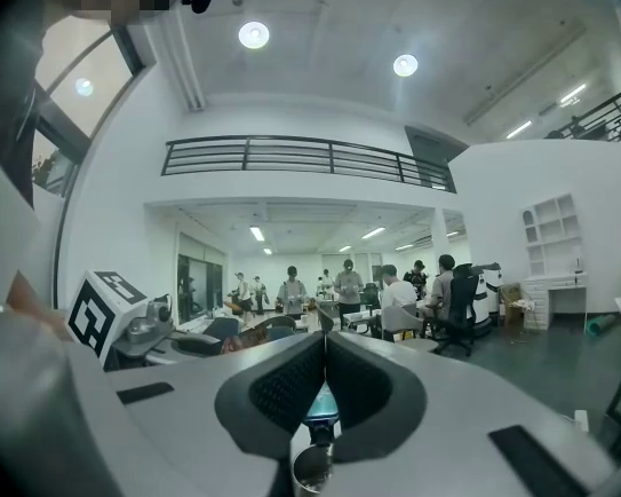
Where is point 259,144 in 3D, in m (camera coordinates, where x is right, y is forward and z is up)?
(-1.015, 2.978, 1.981)

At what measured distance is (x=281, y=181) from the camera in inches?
104.53

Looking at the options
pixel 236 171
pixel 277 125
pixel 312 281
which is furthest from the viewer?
pixel 312 281

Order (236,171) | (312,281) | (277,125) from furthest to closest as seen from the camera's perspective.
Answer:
(312,281), (277,125), (236,171)

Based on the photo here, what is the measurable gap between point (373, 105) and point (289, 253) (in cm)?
567.8

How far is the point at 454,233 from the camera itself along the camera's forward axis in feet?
17.171

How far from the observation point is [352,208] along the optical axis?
383.6 centimetres

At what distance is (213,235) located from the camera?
16.942 ft

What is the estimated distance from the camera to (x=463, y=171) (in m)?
3.092

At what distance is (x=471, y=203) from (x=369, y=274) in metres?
4.813

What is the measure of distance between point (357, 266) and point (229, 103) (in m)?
6.883

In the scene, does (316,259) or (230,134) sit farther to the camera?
(316,259)

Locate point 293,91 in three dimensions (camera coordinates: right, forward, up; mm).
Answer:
(-466, 3196, 3671)

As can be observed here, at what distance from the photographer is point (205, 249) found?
5.214m

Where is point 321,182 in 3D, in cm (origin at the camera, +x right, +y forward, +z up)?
(18.3, 276.1, 109.9)

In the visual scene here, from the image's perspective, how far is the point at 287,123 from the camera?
3.316m

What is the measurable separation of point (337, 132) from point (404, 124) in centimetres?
228.0

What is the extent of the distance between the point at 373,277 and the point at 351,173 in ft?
16.918

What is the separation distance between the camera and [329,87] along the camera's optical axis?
317.2cm

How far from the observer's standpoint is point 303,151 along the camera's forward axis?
3.095 metres

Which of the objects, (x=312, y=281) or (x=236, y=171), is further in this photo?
(x=312, y=281)

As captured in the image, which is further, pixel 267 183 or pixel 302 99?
pixel 302 99

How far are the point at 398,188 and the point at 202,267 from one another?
585.5 cm
